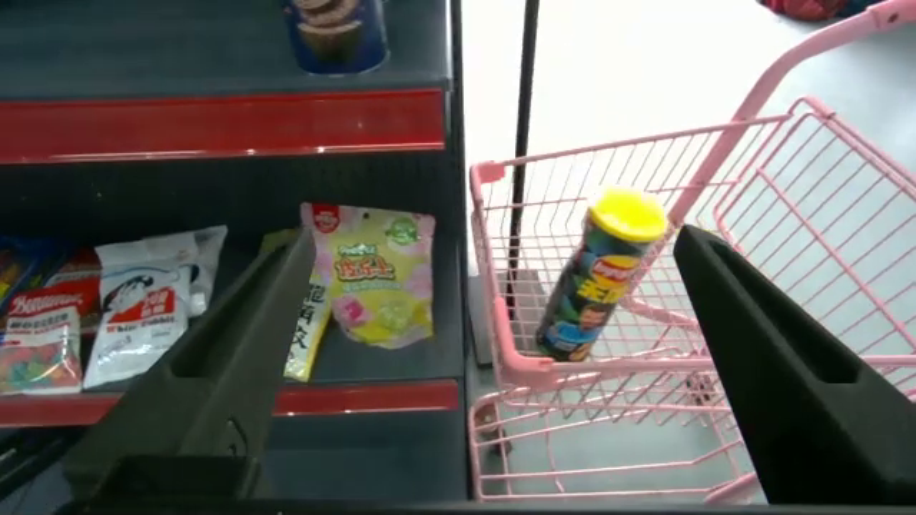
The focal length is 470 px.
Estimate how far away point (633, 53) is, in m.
2.518
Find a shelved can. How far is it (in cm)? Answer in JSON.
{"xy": [624, 223], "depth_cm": 38.7}
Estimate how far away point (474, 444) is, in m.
0.937
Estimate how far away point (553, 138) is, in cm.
209.4
